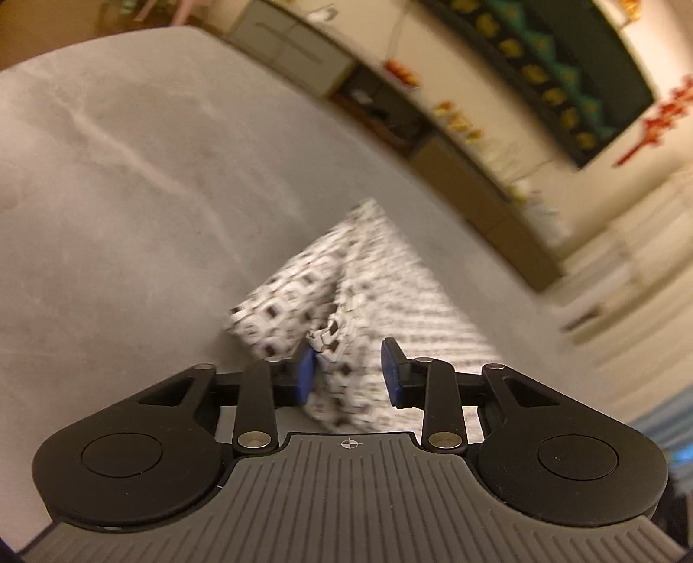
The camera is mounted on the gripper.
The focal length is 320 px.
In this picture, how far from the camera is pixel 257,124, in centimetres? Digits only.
29.3
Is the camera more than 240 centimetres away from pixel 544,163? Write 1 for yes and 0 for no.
0
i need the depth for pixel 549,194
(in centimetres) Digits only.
169.6
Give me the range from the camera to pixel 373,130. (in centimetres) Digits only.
139.5
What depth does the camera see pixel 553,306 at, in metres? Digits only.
1.736
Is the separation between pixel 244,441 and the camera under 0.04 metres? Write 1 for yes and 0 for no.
0
